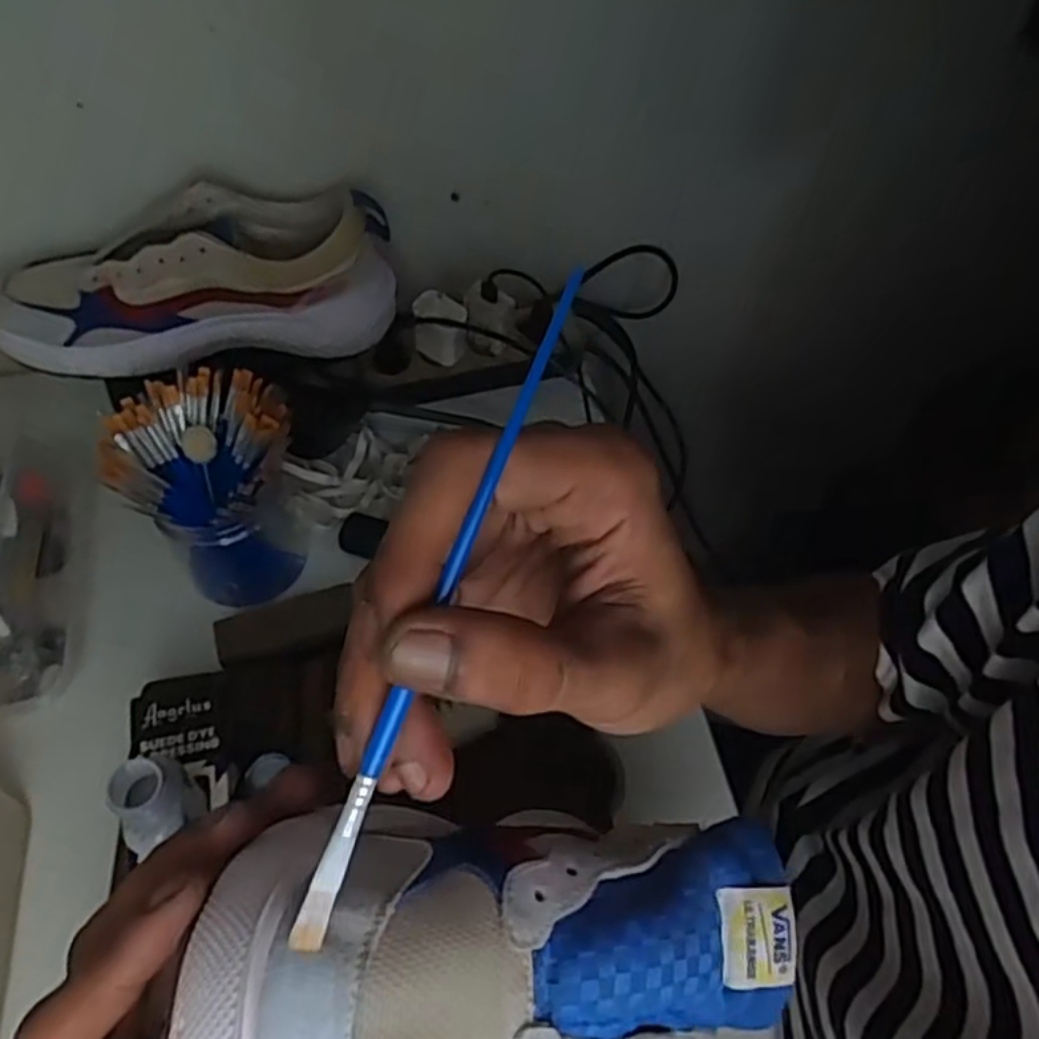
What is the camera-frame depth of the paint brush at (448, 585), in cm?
18.5
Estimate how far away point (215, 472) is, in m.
0.51
